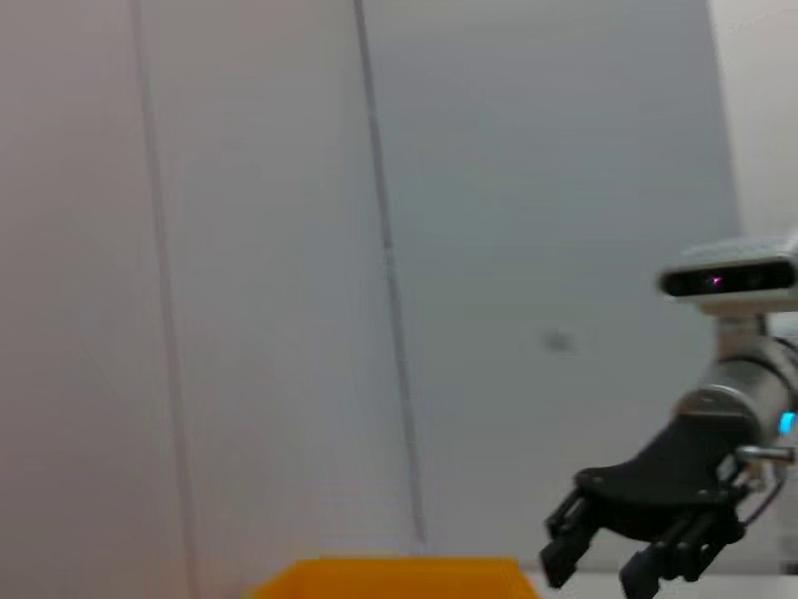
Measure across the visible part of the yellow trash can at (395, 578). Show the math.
Real span: about 19.2 cm
Edge pixels: (277, 578), (525, 578)
Span in the image = 525 - 277 = 248 px
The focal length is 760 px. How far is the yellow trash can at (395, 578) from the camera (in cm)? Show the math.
Distance = focal length * real span / span in the image = 760 * 19.2 / 248 = 58.8 cm
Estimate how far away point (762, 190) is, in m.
2.109
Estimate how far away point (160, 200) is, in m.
0.599
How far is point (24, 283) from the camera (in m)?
0.477
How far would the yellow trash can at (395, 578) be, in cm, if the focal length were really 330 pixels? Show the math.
Distance = focal length * real span / span in the image = 330 * 19.2 / 248 = 25.5 cm
